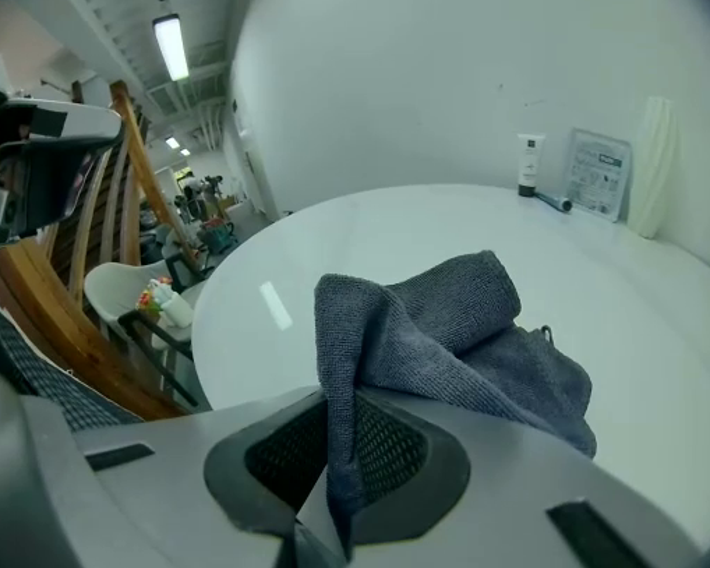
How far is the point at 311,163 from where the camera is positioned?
1.154m

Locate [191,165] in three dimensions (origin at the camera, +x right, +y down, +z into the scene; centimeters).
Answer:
(-322.6, -238.1, 317.0)

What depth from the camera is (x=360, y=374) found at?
0.101m

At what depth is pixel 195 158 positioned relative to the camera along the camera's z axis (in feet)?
10.360

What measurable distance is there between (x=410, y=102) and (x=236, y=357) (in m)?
0.708

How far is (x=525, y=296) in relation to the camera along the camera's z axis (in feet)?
0.491

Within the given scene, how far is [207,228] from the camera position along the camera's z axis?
7.714 ft

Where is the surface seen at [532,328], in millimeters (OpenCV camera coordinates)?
(127, 32, 125)

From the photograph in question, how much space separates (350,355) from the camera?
99 millimetres

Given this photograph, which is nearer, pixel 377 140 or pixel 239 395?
pixel 239 395

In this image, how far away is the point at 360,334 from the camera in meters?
0.101

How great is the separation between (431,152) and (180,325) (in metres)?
1.055

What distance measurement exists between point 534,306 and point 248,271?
0.317 m

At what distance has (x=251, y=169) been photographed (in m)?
2.718

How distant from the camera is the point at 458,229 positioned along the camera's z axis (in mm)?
259

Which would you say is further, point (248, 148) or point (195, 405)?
point (248, 148)

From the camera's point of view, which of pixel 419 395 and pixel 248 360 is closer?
pixel 419 395

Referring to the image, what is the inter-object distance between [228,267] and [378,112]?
680 mm

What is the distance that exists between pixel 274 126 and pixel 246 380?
1.886m

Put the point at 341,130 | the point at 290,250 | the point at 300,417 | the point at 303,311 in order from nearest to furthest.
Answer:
1. the point at 300,417
2. the point at 303,311
3. the point at 290,250
4. the point at 341,130

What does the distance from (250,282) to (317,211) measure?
0.246 m

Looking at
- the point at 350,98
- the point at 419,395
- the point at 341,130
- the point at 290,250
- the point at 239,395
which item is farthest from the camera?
the point at 341,130

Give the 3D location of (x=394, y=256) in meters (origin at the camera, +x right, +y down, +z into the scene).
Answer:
(0.044, -0.031, 0.233)
